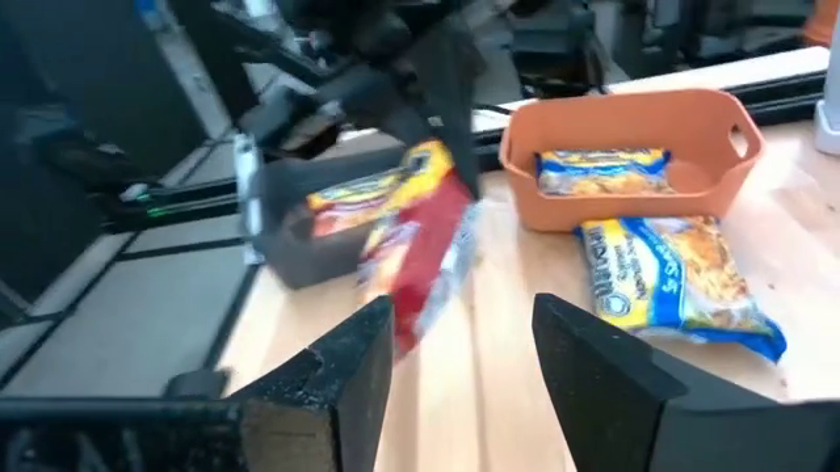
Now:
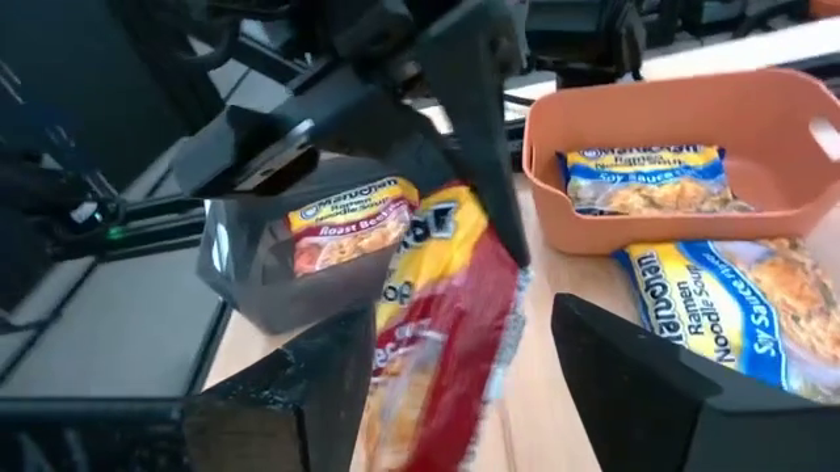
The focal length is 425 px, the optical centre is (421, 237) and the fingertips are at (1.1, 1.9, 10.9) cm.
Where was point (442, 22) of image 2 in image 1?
[430, 36]
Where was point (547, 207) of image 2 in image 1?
[521, 192]
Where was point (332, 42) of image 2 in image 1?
[357, 44]
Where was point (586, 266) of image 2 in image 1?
[550, 240]
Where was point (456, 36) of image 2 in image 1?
[434, 42]
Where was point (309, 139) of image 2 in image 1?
[336, 113]
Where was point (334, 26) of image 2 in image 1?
[358, 34]
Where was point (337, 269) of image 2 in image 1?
[351, 232]
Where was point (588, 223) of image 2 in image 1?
[551, 202]
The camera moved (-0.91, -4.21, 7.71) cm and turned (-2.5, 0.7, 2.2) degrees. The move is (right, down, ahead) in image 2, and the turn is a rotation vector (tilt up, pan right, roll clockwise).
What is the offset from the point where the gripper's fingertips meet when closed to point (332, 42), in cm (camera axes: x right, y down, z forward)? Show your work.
Match in image 1: (357, 44)
Lens distortion: small, but the point shifts too little to triangulate reliably
Depth: about 13.5 cm
Right of the camera = (x - centre x) * depth / focal length = (332 - 421) * 13.5 / 425 = -2.8 cm
Down from the camera = (y - centre y) * depth / focal length = (42 - 237) * 13.5 / 425 = -6.2 cm
Offset = (right, down, depth) - fingertips = (-2.8, -6.2, 13.5) - (1.1, 1.9, 10.9) = (-3.9, -8.1, 2.6) cm
Would the fingertips close on that exact spot? no
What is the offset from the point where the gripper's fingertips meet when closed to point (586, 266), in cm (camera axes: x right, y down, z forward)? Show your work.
Match in image 1: (550, 240)
Lens distortion: small
Without the rotation = (550, 240) rotated by (2.5, -0.7, -2.2) degrees = (544, 217)
Disparity in y = 217 - 266 = -49 px
Pixels from centre = 217 - 237 = -20 px
Depth = (focal length * move down - pixels from centre * move ahead) / disparity = (425 * (-4.21) - (-20) * 7.71) / (-49) = (-1789.25 - (-154.2)) / (-49) = -1635.05 / (-49) = 33.4 cm
Right of the camera = (x - centre x) * depth / focal length = (586 - 421) * 33.4 / 425 = 13.0 cm
Down from the camera = (y - centre y) * depth / focal length = (266 - 237) * 33.4 / 425 = 2.3 cm
Offset = (right, down, depth) - fingertips = (13.0, 2.3, 33.4) - (1.1, 1.9, 10.9) = (11.9, 0.4, 22.5) cm
Would the fingertips close on that exact spot? no
